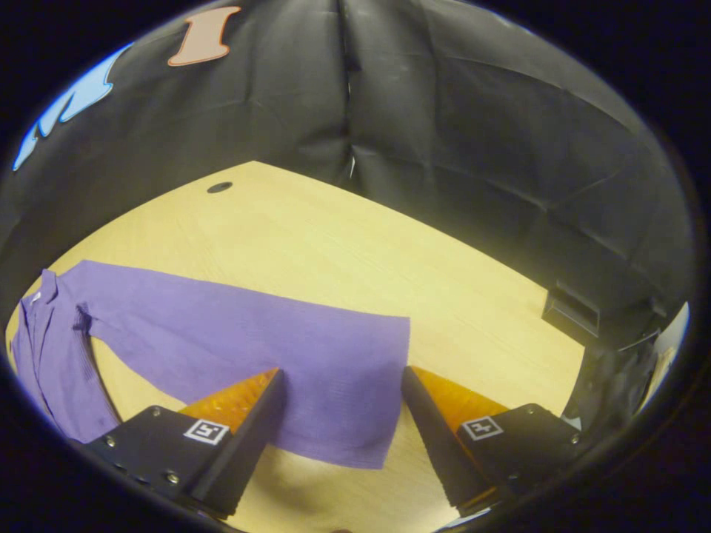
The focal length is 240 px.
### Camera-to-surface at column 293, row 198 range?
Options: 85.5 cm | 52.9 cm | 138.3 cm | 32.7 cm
32.7 cm

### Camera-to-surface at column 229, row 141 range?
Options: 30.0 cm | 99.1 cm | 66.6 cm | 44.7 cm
44.7 cm

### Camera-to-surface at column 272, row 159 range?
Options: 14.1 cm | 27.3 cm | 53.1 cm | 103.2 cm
53.1 cm

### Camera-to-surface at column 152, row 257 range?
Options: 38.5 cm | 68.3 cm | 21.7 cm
21.7 cm

